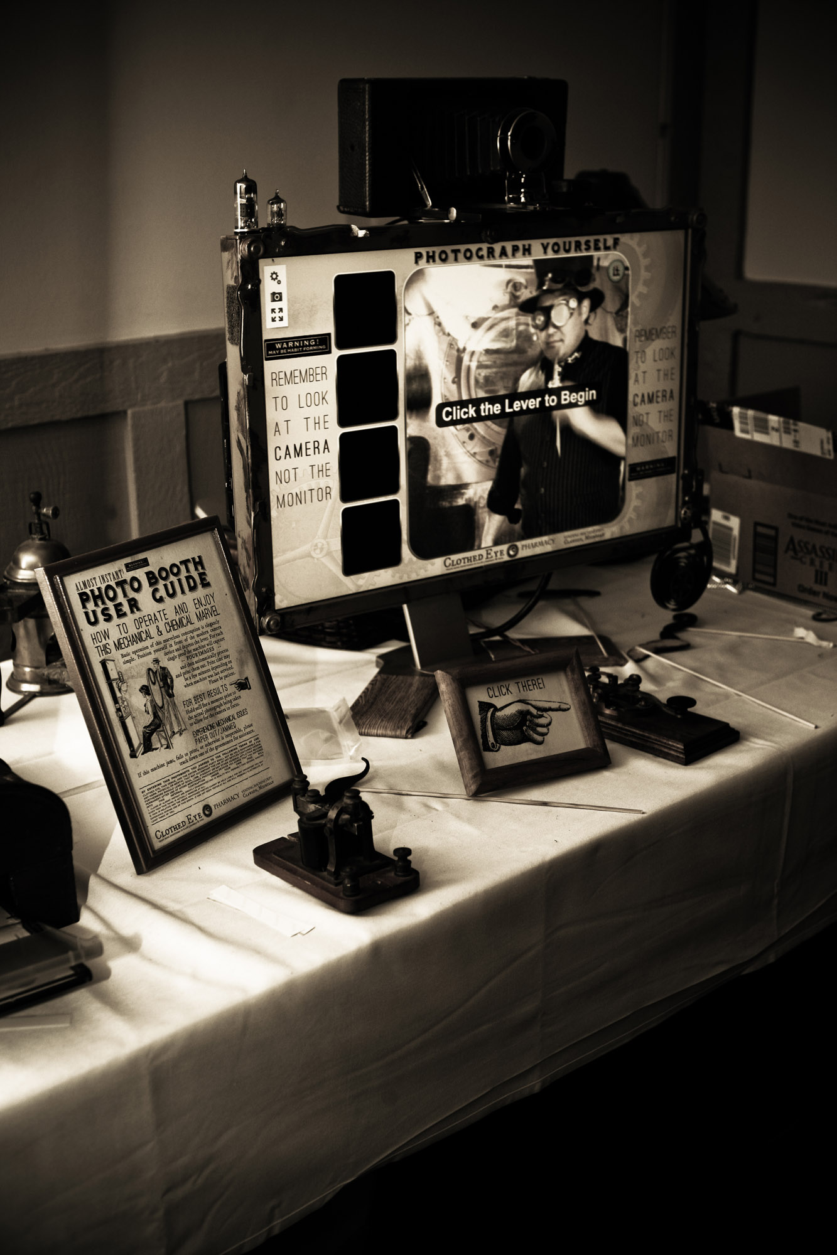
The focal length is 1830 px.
* **range to the dark object on table edge seen at (337, 852) (feet):** 4.9
* **range to the paper scrap seen at (260, 911) (feet):** 4.8
* **range to the thin metal rod seen at (499, 798) (feet):** 5.4
* **range to point (701, 1064) (feet):** 6.5
